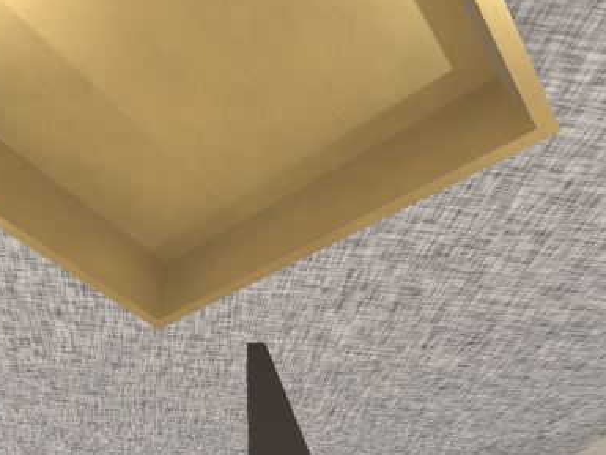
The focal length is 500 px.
Along the camera's viewing axis, the tray at pixel (137,40) is 173 mm out.
Seen from the camera, the surface at (221,277) lies at a depth of 223 mm.
The depth of the surface at (321,361) is 340 mm.
The surface at (591,178) lies at roughly 244 mm from the camera.
Of the surface at (202,375) and the surface at (365,180), nearest the camera position is the surface at (365,180).
Looking through the camera, the surface at (170,145) is about 206 mm away.
The straight-line distance between the tray at pixel (137,40) and the surface at (221,277) is 105 mm.
The estimated depth of the surface at (575,104) from the camera is 215 mm.
